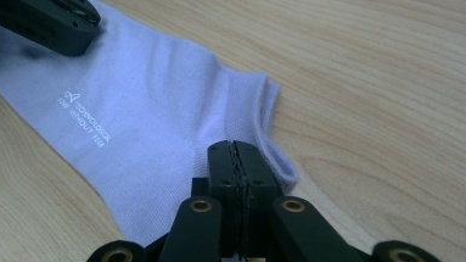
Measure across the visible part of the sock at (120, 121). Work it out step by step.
True size ≈ 8.4 cm
Edges: (72, 163), (205, 48)
Size in pixels = √((205 - 72)² + (163 - 48)²) = 176 px
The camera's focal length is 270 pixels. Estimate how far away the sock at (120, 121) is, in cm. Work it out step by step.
Distance from the camera = focal length · true size / size in pixels = 270 · 8.4 / 176 = 12.9 cm
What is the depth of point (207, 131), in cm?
10.3
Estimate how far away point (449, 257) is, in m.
0.094
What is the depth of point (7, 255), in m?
0.113
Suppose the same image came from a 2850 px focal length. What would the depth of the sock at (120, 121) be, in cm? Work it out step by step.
Distance from the camera = focal length · true size / size in pixels = 2850 · 8.4 / 176 = 136.0 cm
